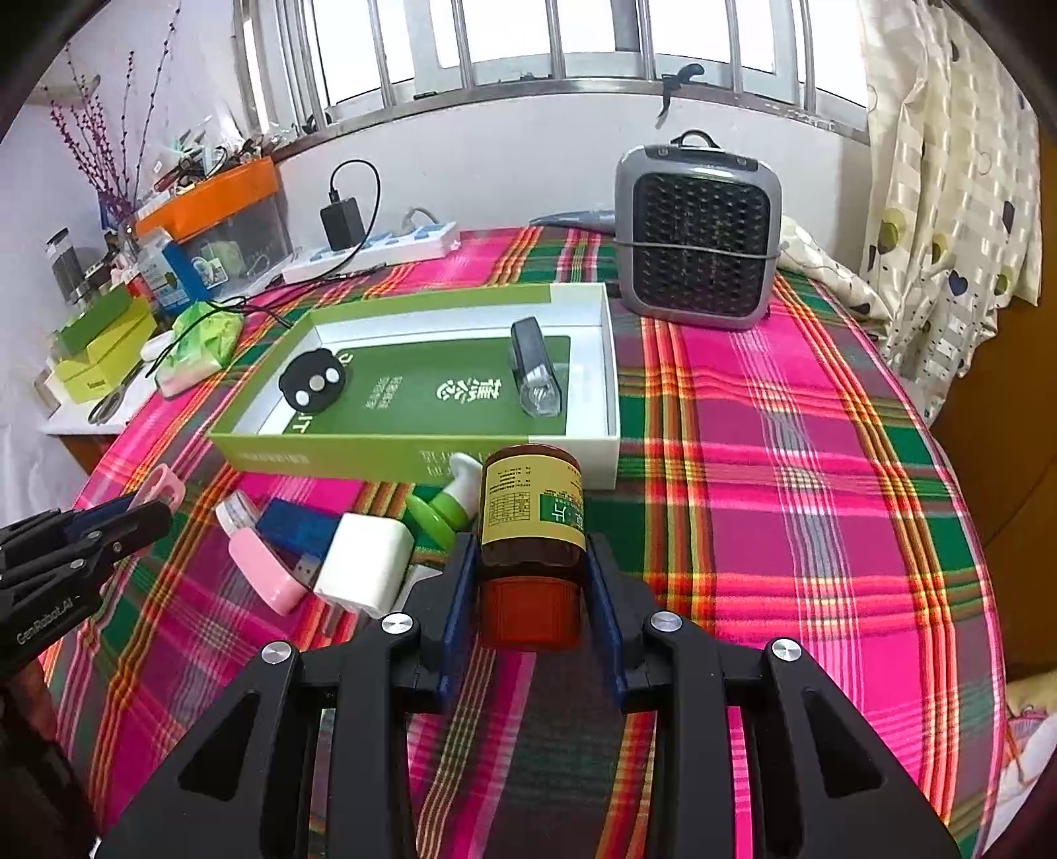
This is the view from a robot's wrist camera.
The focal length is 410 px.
Which image half, left or right, should the arm drop a lid in so it shares a side with the grey heater?
A: right
B: left
A

If you're looking at the brown medicine bottle @ 534,544 in the image and want to look at the grey heater next, which way do you shift your gaze, right or left?
A: right
B: left
A

After a quarter turn clockwise of the image, which of the brown medicine bottle @ 534,544 or the grey heater lies closer to the left edge?
A: the grey heater
B: the brown medicine bottle
B

If the gripper always grabs whichever remaining object is closest to the camera, would it grab the brown medicine bottle @ 534,544 later than the grey heater?
A: no
B: yes
A

Suppose the grey heater and the brown medicine bottle @ 534,544 were aligned directly in front of the lens, one behind the other. Which would be hidden, the brown medicine bottle @ 534,544 or the grey heater?
A: the grey heater
B: the brown medicine bottle
A

